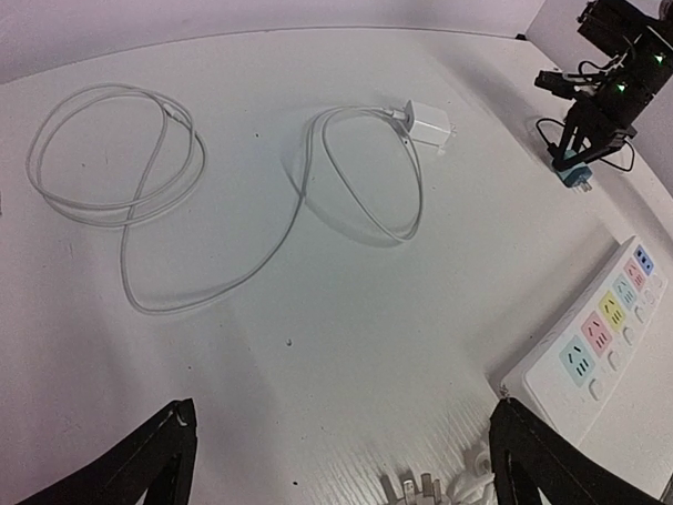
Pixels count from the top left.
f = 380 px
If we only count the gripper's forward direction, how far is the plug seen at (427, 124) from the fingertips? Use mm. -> about 314 mm
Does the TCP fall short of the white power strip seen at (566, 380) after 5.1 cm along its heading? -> yes
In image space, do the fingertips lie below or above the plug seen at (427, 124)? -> below
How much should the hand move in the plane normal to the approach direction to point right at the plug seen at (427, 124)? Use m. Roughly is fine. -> 0.08 m to the right and 0.03 m up
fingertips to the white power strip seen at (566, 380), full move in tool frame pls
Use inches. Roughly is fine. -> 7 in to the right, 5 in down and 4 in forward
